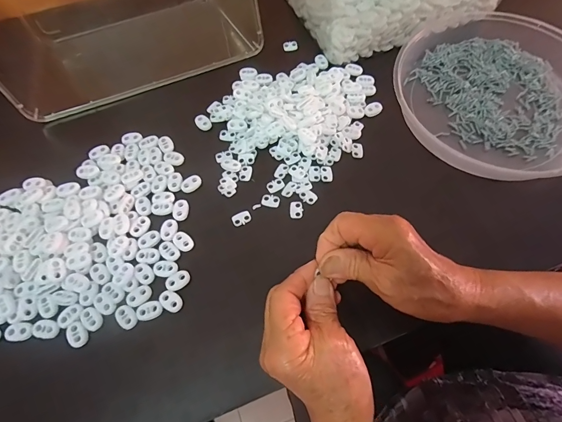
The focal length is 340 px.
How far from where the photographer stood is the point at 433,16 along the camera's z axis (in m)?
0.418

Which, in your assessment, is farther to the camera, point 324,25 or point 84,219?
point 324,25

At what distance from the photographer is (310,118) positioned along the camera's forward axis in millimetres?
375

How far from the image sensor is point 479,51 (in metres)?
0.423

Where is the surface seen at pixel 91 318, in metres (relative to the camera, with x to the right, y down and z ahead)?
(-0.168, 0.095, 0.307)

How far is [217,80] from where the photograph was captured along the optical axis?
436mm

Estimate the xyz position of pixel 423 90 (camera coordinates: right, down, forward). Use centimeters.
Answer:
(17.6, -14.9, 40.6)

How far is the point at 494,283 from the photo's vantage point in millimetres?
236

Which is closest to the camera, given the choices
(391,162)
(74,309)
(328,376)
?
(328,376)

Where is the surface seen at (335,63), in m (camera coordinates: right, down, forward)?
(0.071, -0.189, 0.427)

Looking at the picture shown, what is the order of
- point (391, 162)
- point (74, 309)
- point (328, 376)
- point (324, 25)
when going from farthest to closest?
point (324, 25) → point (391, 162) → point (74, 309) → point (328, 376)

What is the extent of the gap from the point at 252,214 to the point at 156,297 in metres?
0.118

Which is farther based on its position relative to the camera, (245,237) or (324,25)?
(324,25)

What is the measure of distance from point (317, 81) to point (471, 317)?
30.5 cm

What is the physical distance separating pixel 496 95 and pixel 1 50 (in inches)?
24.91

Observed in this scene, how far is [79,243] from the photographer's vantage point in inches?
13.07

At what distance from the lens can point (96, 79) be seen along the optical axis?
52.0 cm

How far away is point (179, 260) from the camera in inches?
12.96

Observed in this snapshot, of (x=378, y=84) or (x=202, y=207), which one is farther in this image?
(x=378, y=84)

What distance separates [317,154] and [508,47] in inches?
11.63

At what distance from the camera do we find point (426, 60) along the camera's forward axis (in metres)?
0.422

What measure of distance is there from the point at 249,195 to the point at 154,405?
0.202 m

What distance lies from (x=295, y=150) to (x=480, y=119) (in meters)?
0.220
